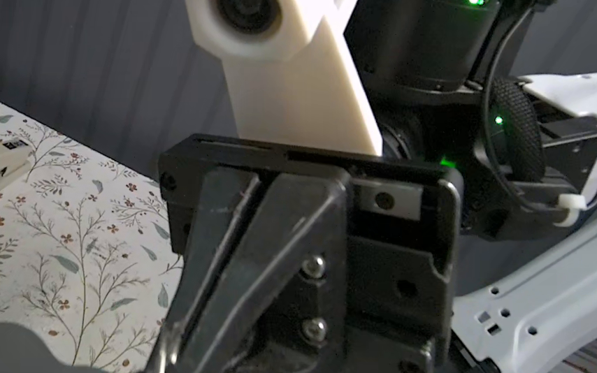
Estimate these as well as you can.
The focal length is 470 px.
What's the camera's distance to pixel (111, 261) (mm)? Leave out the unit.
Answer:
504
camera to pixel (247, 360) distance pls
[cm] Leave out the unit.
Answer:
15.6
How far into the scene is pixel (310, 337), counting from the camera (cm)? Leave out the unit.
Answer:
16.4
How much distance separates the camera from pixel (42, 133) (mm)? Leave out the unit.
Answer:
608
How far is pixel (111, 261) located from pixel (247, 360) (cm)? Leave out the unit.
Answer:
39.7
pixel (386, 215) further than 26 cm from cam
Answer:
No
